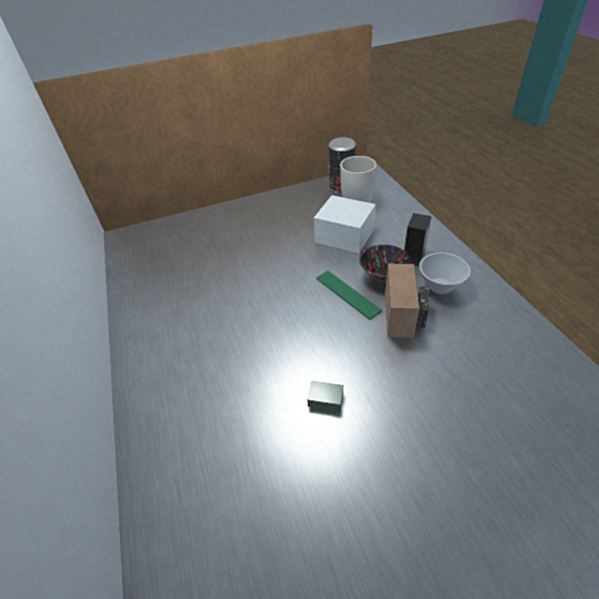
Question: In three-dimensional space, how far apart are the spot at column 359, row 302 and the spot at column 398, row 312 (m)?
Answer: 0.116

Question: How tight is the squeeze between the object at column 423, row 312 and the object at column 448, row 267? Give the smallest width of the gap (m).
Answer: 0.017

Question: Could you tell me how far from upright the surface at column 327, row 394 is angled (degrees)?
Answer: 90

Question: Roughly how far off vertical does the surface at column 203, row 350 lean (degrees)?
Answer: 90

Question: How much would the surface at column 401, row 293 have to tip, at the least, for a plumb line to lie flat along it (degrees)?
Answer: 90

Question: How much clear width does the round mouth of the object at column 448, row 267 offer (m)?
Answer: 0.086

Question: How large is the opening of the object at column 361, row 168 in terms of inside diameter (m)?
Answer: 0.076

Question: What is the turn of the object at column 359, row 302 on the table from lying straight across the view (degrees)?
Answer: 51

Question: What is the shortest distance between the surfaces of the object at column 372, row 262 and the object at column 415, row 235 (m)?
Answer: 0.008

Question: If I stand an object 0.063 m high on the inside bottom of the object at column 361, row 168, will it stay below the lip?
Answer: Yes.

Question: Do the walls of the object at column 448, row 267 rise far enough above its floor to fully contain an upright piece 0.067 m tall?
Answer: No.

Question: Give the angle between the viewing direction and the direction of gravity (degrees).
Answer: 45

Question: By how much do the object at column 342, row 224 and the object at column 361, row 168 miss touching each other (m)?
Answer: 0.030

